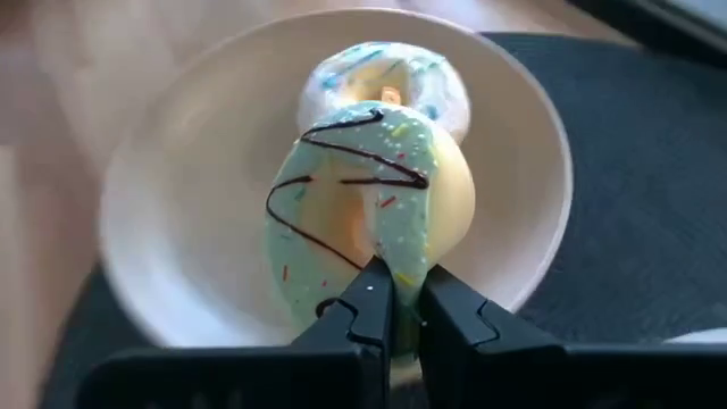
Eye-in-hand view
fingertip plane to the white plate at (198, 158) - 93 mm
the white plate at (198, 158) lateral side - left
